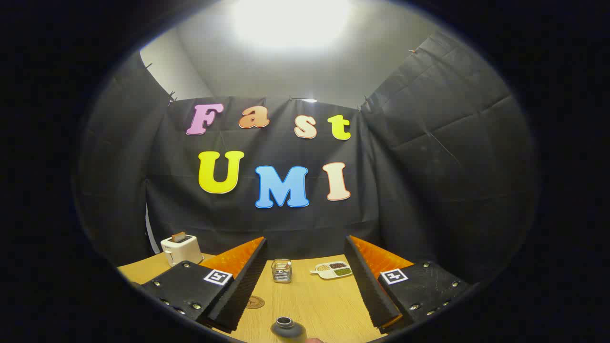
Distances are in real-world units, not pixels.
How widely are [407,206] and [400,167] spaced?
259 millimetres

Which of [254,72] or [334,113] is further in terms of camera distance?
[254,72]

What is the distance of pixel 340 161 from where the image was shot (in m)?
1.02

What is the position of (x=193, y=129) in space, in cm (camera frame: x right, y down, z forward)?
(-90.9, -43.8, 92.5)

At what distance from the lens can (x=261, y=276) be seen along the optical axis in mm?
533

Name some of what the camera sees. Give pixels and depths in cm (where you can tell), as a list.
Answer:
- white toaster (179,249)
- small clear glass cup (281,270)
- dark bottle (288,328)
- round brown coaster (255,302)
- white divided dish (332,270): 57.4 cm
- wooden table (315,300)

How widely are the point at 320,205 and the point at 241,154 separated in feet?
2.06

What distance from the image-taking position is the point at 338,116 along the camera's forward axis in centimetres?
116.0

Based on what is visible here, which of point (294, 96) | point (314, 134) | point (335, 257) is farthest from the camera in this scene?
point (294, 96)

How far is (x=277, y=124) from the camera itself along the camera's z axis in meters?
1.05

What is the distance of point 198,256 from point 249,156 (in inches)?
29.82

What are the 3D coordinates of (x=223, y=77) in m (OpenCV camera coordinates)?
(-1.326, -1.779, 1.652)

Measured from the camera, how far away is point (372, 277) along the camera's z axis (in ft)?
0.24

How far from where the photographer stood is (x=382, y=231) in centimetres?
81.5

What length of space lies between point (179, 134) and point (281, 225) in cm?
114.4

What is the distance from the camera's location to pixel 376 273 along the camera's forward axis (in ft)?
0.26

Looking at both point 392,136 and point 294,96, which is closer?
point 392,136

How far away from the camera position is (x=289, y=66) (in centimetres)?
153.5
